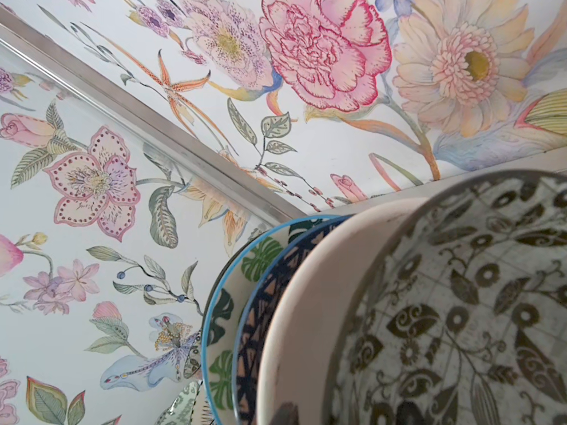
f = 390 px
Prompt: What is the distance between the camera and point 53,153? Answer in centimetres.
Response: about 69 centimetres

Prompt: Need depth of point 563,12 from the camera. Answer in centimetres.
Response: about 20 centimetres

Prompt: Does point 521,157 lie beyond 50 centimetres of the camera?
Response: nope

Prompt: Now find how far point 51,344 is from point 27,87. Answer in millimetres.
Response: about 388 millimetres

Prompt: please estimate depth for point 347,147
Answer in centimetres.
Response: about 44 centimetres

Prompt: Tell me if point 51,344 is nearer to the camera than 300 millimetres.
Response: nope

